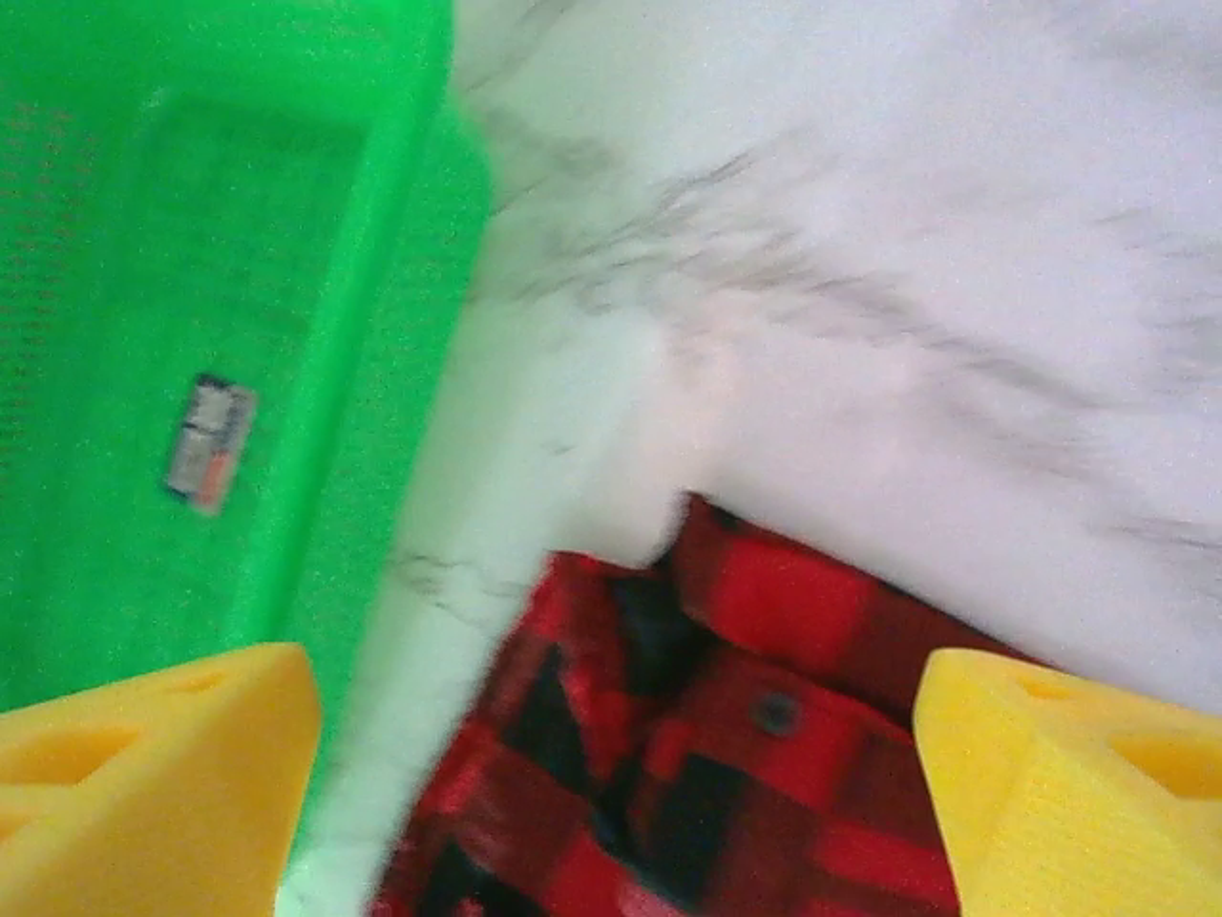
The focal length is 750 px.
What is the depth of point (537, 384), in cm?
26.6
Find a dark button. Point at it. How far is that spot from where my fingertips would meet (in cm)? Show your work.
Where the fingertips would meet: at (615, 688), depth ≈ 9.5 cm
Dark button: at (778, 711), depth ≈ 20.5 cm
Forward = object depth - fingertip depth = 20.5 - 9.5 = 11.0 cm
Right of the fingertips ≈ 4.6 cm
Down from the fingertips ≈ 4.1 cm
Straight-line distance = sqrt(forward^2 + right^2 + down^2) = sqrt(11.0^2 + 4.6^2 + 4.1^2) = 12.6 cm
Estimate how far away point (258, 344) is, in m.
0.307
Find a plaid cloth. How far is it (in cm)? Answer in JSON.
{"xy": [684, 736], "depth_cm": 21.2}
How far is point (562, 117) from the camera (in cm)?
27.0
